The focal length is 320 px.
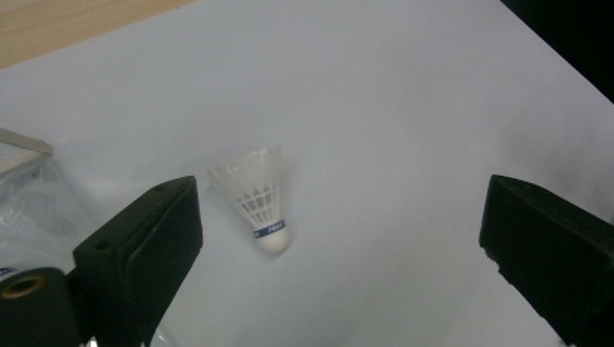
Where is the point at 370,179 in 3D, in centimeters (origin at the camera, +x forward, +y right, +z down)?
(31.0, 6.1, 0.6)

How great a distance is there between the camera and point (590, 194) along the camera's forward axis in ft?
1.18

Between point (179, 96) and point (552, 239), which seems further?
point (179, 96)

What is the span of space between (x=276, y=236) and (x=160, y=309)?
0.589 ft

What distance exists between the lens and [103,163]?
263 mm

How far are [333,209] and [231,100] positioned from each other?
0.460ft

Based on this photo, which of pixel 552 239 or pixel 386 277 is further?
pixel 386 277

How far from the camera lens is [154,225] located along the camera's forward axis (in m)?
0.07

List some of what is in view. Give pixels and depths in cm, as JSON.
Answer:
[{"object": "shuttlecock", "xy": [257, 197], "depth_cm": 24.2}]

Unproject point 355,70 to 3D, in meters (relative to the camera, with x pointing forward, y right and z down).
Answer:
(0.354, 0.053, -0.113)

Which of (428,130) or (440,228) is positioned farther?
(428,130)

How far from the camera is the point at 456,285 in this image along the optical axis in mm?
290

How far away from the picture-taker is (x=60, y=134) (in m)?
0.26

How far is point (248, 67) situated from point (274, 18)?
0.07 metres

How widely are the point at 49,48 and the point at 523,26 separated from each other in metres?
0.56

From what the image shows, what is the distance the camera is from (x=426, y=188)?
32.0 cm

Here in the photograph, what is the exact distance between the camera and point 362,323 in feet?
0.86

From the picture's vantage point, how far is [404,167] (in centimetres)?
32.3
